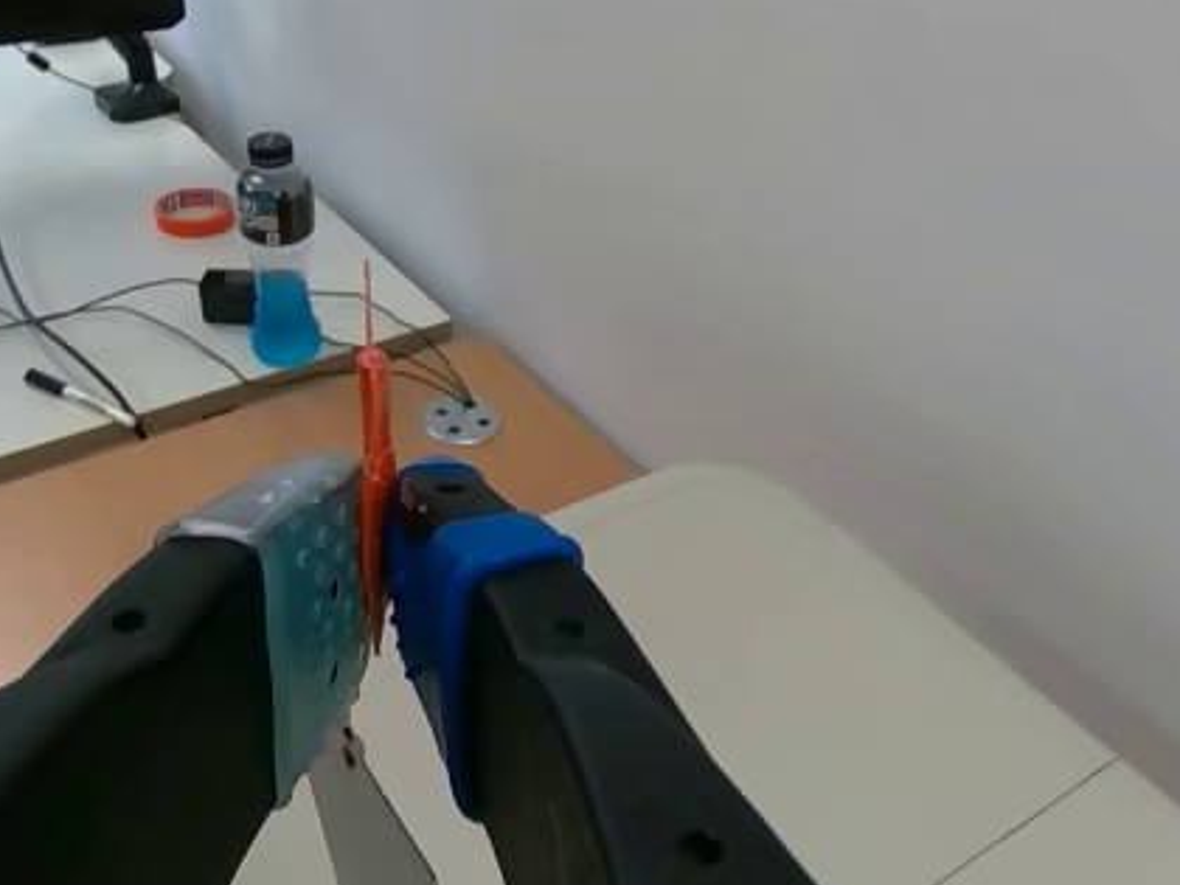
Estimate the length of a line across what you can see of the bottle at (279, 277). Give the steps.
Physical size ~ 22.8 cm
Opposite edges: (271, 132), (285, 365)
Size in the image = sqrt((285 - 271)**2 + (365 - 132)**2) = 233 px
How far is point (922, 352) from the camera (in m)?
0.693
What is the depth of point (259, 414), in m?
1.033
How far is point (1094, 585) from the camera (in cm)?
63.9
